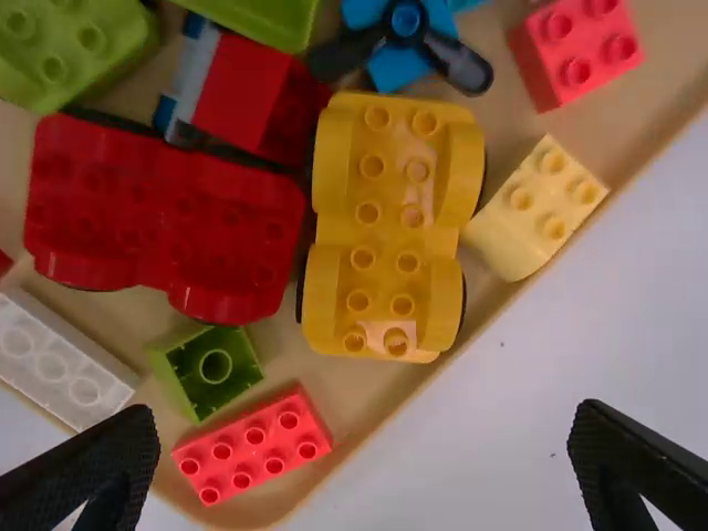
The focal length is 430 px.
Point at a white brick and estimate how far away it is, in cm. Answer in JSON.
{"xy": [61, 358], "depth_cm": 17.3}
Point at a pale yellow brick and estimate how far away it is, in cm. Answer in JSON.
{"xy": [541, 211], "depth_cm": 15.3}
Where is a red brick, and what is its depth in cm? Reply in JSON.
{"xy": [252, 446], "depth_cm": 18.3}
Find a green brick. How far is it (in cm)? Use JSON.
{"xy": [207, 371], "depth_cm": 17.1}
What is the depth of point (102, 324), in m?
0.184
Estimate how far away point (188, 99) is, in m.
0.144
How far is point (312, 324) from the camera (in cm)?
15.3
